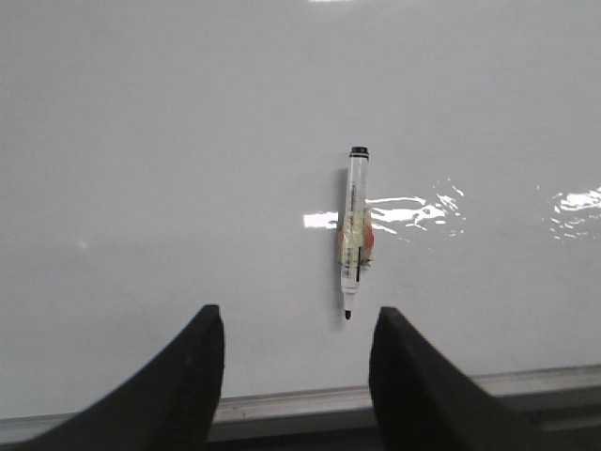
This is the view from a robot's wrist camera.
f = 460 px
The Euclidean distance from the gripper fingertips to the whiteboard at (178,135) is 12 inches.
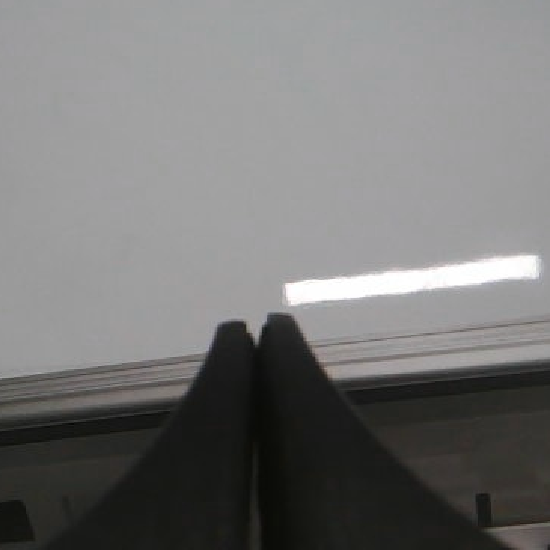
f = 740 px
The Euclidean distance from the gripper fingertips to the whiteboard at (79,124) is 10 inches.
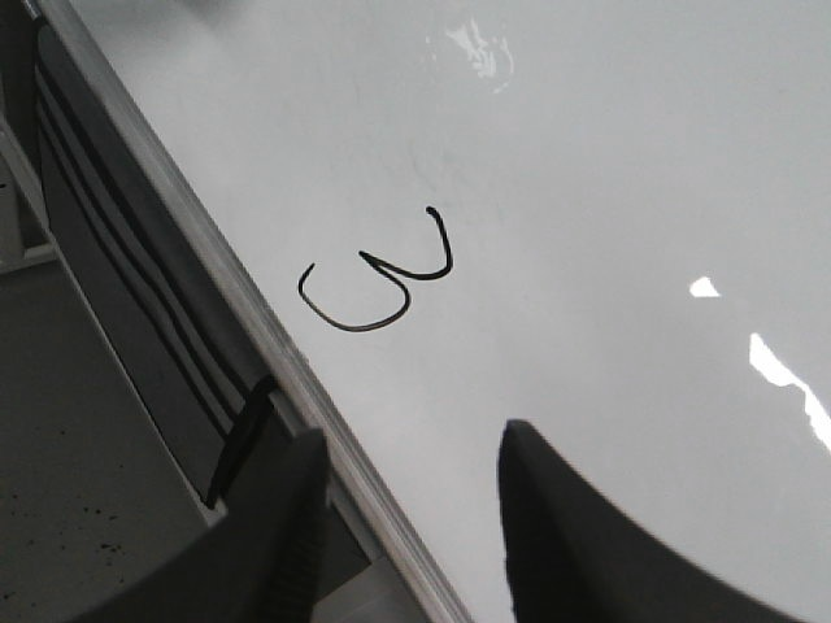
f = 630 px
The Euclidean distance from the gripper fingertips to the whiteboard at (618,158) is 8 inches.
